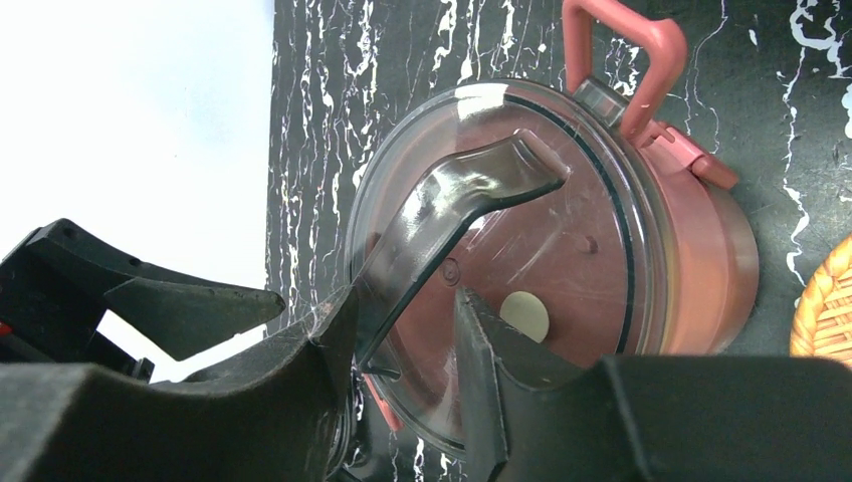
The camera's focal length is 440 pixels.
**Question:** Say someone nudges the lid @ (560, 258) straight toward the middle of the picture. Would it slide right or left?
**Answer:** left

**Question:** If arms enter from the left and right edges of the photo and the nearer arm always does the grasp, should the right arm take the woven plate @ (821, 336)?
**Answer:** yes

**Question:** With the camera turning leftward, would whatever is at the centre of the current view leave the shot earlier or later than the woven plate @ (821, 336)?
**Answer:** later

